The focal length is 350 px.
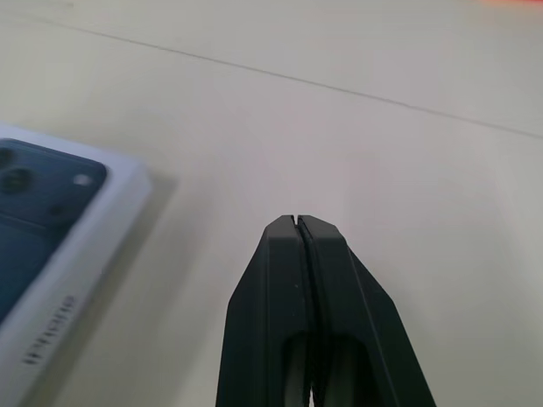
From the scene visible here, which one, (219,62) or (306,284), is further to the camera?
(219,62)

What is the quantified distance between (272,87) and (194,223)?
12.3cm

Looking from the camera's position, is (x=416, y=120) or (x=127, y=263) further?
(x=416, y=120)

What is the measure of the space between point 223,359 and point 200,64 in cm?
24.4

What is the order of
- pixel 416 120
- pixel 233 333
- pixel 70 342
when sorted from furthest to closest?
pixel 416 120
pixel 70 342
pixel 233 333

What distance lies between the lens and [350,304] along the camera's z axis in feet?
0.20

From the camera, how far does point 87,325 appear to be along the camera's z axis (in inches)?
5.23

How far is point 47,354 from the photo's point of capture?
12.6 cm

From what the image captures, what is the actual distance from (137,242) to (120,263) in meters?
0.01

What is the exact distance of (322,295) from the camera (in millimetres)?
63

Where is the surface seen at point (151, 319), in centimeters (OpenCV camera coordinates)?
(-4.9, 4.7, 13.9)

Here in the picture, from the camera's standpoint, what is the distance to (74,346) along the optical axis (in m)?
0.13

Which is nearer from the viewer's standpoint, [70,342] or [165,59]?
[70,342]

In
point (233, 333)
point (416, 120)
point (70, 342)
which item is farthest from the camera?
point (416, 120)

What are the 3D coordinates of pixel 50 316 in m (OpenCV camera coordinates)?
(-0.083, 0.043, 0.127)

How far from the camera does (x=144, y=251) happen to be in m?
0.16

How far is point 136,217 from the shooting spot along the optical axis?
0.17 m

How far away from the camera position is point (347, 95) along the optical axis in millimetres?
240

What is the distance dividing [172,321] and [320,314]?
97 mm

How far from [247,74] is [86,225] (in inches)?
6.30

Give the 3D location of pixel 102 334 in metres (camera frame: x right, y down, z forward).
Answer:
(-0.065, 0.051, 0.132)

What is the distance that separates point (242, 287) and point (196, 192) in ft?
0.40

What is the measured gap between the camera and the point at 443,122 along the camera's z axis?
0.23 meters
